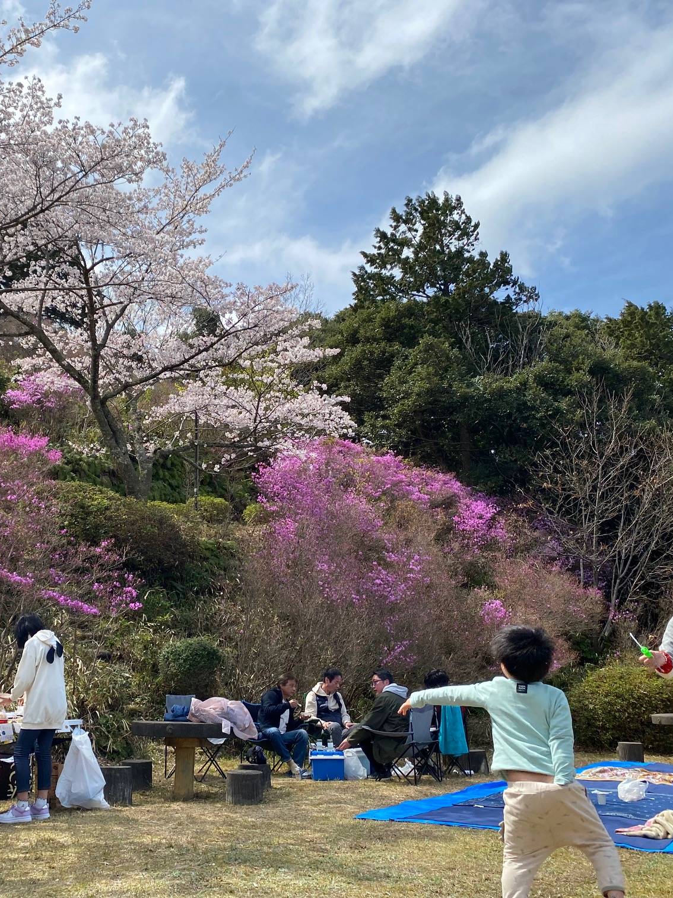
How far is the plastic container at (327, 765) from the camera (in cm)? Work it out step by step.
Opposite edges: (309, 762), (345, 762)
Real size ≈ 31.4 cm
Size in the image = 345 - 309 = 36 px
Focal length ≈ 840 px
Distance from the camera = focal length * real size / size in the image = 840 * 31.4 / 36 = 732.7 cm
